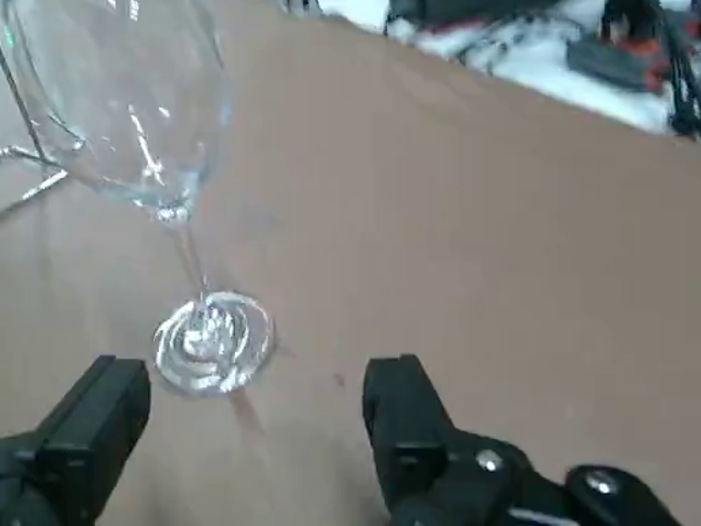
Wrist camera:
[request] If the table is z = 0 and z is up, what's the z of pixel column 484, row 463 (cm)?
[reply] 11.9 cm
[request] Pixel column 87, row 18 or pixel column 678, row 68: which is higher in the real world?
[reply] pixel column 87, row 18
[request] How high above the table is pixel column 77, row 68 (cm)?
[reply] 16.3 cm
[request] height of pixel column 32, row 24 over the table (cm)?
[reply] 17.9 cm
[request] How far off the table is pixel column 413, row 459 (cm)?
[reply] 11.5 cm
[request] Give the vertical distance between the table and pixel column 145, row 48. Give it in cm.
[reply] 16.4 cm
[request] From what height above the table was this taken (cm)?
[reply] 21.3 cm
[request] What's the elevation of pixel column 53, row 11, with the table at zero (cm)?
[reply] 18.2 cm
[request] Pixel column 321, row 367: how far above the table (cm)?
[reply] 0.0 cm
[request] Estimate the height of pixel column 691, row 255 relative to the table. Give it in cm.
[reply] 0.0 cm
